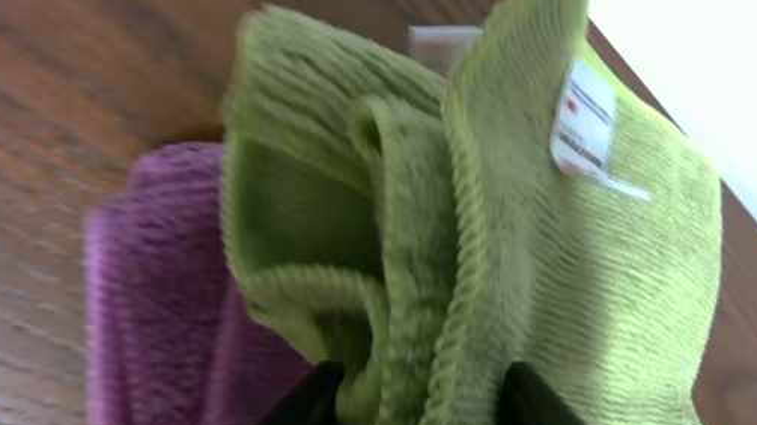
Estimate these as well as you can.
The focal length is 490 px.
What forward distance along the gripper's pointing direction separates the fingertips from the purple cloth near (193,369)? A rough figure will do.

20 mm

fingers to the green cloth near (437,261) how far
A) 83 mm
B) 49 mm
C) 29 mm

C) 29 mm

is the purple cloth near (193,369) left of the jaws
A) No
B) Yes

B) Yes

